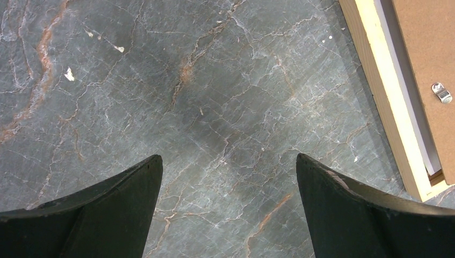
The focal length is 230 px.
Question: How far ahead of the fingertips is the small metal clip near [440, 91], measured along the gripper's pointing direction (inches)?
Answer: 3.1

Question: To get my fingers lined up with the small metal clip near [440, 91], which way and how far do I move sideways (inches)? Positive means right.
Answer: 7.6

